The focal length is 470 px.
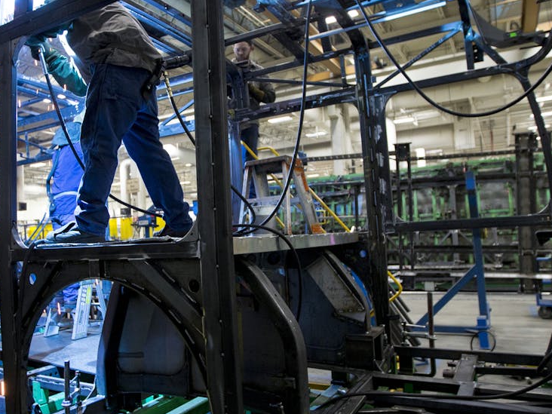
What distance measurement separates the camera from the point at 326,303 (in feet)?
12.8

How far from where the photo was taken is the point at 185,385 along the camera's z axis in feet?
8.46

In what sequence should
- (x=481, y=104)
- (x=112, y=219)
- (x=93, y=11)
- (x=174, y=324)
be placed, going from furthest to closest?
(x=481, y=104) → (x=112, y=219) → (x=93, y=11) → (x=174, y=324)

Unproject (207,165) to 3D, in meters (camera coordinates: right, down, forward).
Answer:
(-0.31, -0.18, 2.03)

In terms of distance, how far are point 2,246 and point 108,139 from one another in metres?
0.97

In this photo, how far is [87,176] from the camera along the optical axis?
2695 millimetres

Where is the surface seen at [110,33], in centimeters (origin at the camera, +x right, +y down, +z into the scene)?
(-102, -105, 272)

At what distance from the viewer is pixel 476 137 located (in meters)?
23.8

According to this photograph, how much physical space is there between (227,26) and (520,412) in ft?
39.0

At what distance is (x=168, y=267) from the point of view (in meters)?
2.18

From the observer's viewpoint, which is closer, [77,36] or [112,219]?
[77,36]

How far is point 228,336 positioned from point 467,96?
1710 cm

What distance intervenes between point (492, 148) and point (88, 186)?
26.3 m

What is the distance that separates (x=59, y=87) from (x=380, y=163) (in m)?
4.20

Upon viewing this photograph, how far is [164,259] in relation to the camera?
7.20 feet

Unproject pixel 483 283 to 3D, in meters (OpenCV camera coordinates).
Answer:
(2.73, 1.05, 6.87)

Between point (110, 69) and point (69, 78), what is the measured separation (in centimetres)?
93

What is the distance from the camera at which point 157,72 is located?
2999mm

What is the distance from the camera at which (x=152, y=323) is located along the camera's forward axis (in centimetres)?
271

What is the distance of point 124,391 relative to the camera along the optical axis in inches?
107

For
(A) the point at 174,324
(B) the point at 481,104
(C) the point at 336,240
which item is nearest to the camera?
(A) the point at 174,324

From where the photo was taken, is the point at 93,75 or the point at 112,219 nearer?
the point at 93,75
